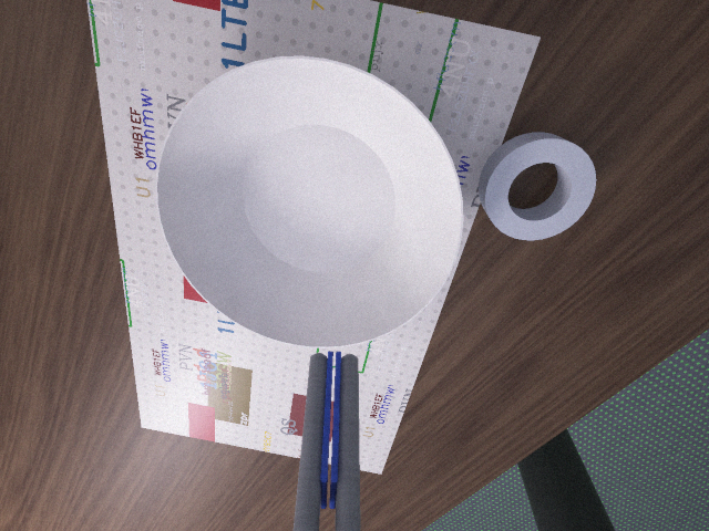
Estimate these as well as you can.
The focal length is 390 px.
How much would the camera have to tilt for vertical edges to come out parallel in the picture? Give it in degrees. ~61 deg
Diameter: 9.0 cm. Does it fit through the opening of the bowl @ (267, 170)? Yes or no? yes
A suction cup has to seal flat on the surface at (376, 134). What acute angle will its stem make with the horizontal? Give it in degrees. ~52 deg
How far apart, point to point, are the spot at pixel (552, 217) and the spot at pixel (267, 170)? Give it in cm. ~16.2 cm
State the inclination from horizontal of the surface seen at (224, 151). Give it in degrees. ~41 deg
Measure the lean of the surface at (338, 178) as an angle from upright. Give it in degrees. ~90 deg
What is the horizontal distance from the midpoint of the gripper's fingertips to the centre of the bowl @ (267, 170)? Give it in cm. ~2.7 cm
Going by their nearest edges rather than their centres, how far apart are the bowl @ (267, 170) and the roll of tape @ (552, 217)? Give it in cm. ~2.4 cm
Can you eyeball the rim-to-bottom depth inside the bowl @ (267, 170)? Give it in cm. ~3.7 cm
